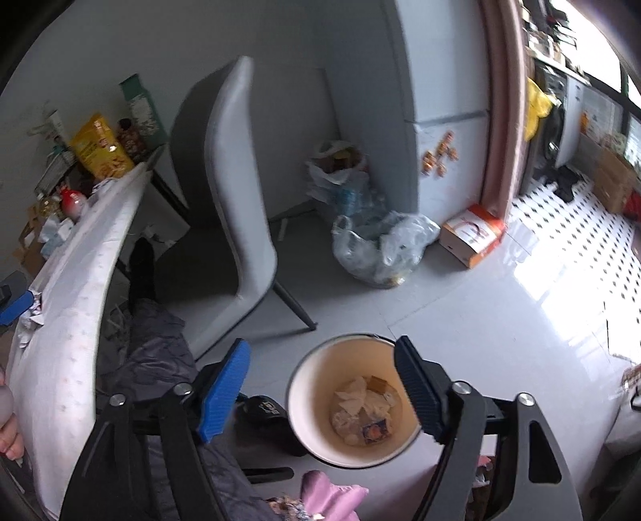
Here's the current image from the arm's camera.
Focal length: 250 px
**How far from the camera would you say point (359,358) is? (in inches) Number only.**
20.0

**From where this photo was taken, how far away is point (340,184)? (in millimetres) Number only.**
872

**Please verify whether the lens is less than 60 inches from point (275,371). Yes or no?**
yes

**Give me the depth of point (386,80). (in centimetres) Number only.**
56.0

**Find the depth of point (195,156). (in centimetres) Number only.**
56.2

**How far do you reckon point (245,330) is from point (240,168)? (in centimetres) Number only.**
74.7

